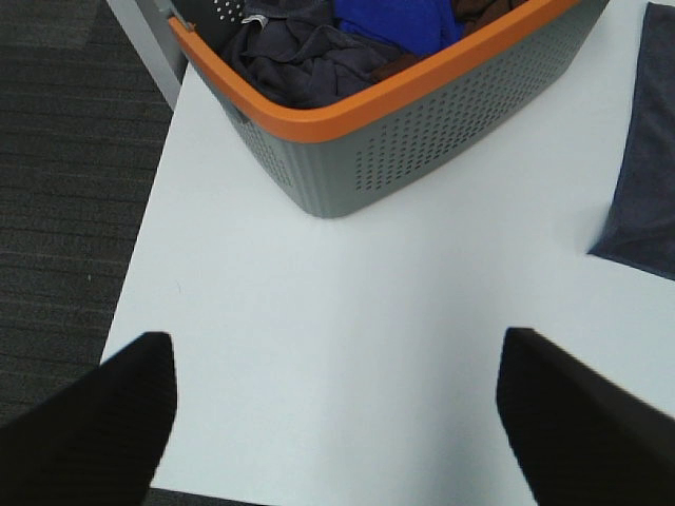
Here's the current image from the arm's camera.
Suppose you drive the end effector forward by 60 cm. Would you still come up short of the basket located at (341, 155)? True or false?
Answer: False.
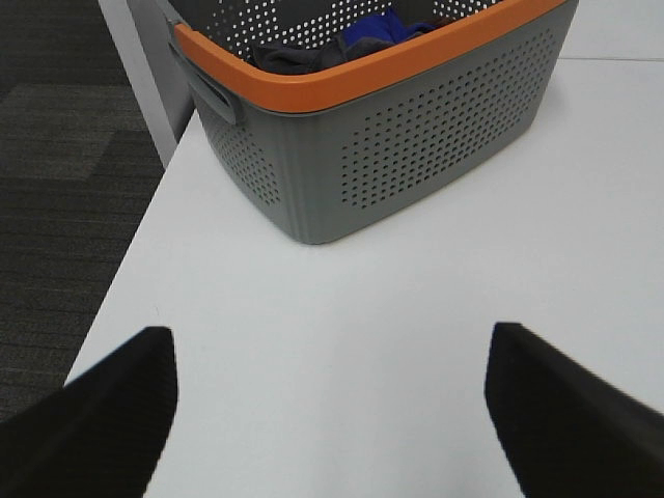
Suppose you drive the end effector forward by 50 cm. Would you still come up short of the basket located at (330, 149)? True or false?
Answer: False.
